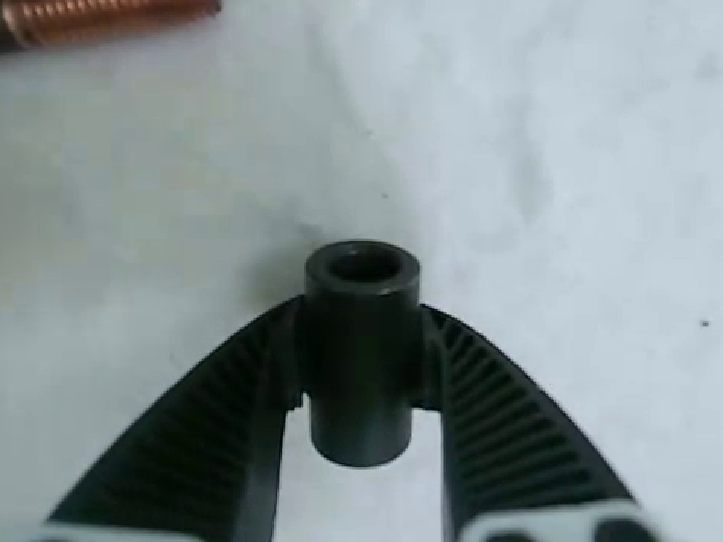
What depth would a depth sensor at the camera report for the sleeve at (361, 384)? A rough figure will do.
Approx. 12 cm
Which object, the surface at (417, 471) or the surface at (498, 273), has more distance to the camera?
The surface at (417, 471)
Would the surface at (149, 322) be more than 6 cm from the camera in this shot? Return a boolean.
True
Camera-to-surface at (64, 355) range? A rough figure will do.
Approx. 14 cm
